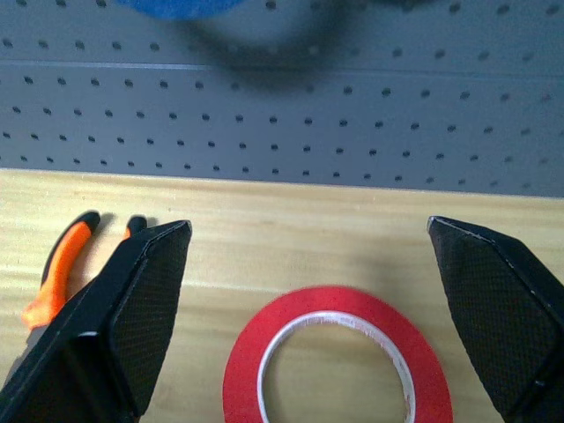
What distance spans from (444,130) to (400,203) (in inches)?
2.32

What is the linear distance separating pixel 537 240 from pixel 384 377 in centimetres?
14.8

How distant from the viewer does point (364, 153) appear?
264 mm

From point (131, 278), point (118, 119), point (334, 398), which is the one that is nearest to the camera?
point (131, 278)

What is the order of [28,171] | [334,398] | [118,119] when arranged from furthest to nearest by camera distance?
[28,171]
[118,119]
[334,398]

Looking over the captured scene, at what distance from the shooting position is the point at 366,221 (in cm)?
25.1

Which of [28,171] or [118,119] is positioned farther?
[28,171]

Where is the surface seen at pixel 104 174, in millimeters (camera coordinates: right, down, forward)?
(-148, -32, 298)

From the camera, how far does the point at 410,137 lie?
0.250m

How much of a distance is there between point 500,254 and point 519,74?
191 mm

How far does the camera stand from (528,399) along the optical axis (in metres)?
0.063

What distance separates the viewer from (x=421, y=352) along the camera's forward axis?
182 millimetres

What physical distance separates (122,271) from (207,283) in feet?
0.525

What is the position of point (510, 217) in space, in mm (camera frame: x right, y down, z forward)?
(168, 4, 249)

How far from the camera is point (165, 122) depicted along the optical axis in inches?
10.00

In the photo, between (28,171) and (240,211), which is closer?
(240,211)

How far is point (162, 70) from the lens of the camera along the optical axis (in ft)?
0.730

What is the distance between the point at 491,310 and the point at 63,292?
22.7 cm

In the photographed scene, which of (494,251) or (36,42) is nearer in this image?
(494,251)

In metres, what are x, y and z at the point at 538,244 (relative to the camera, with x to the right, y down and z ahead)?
(0.176, 0.022, 0.233)

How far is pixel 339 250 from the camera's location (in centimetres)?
23.6

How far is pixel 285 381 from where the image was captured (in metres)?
0.184

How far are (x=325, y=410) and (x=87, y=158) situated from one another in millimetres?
257
